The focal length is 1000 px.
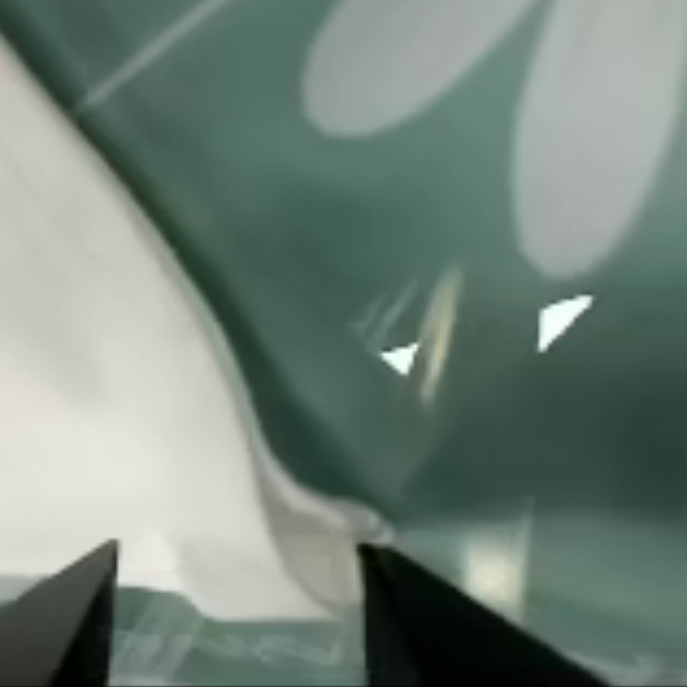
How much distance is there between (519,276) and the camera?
0.136m

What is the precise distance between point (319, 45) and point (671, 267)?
50 mm

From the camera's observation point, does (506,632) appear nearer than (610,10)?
No

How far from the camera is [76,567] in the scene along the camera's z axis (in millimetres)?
170

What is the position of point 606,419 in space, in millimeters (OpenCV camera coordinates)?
(38, 11, 149)

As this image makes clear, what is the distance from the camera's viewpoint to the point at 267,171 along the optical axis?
0.141m

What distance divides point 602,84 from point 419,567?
0.096m

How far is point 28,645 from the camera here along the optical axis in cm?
13.6

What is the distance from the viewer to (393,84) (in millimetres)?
123

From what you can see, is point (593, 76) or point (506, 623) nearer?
point (593, 76)

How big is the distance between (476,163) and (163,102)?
0.045m

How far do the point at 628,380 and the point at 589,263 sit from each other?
0.021 m

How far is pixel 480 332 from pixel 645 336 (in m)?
0.023

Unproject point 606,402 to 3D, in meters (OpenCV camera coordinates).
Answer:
(0.037, 0.008, 0.146)

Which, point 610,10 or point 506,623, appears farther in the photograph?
point 506,623

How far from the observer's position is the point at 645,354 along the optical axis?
0.448 feet

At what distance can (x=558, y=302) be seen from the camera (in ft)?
0.448

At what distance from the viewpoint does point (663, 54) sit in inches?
4.23

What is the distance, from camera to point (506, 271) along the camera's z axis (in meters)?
0.136

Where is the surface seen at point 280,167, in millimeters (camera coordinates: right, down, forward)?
(-9, -25, 140)
